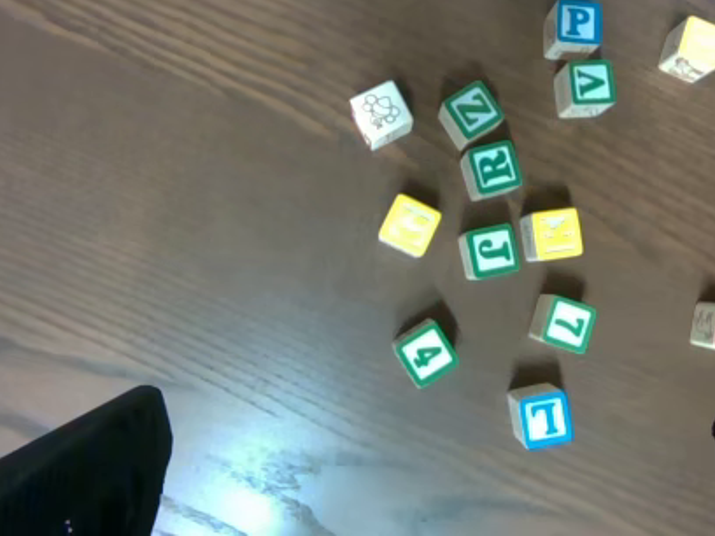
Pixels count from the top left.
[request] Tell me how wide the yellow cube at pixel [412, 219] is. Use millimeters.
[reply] 30
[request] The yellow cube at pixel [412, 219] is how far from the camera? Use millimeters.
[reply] 351
